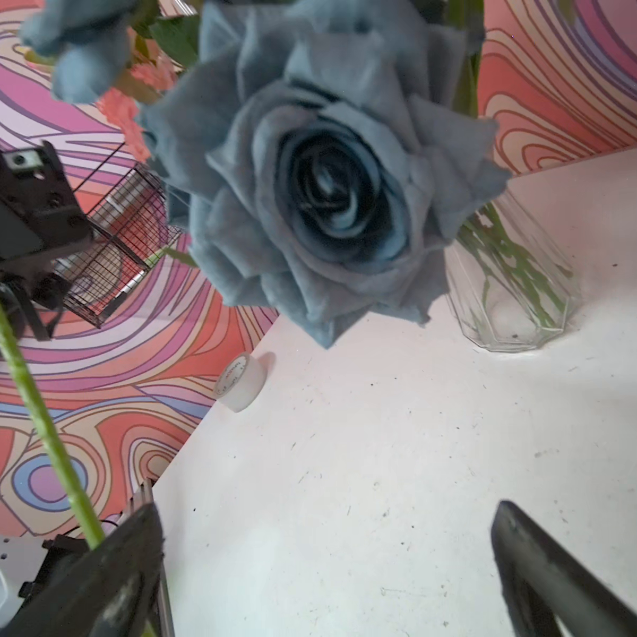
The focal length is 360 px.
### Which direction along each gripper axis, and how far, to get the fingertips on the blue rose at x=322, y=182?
left by 0.1 inches, up by 3.0 inches and forward by 1.2 inches

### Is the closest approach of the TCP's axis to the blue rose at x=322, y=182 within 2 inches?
no

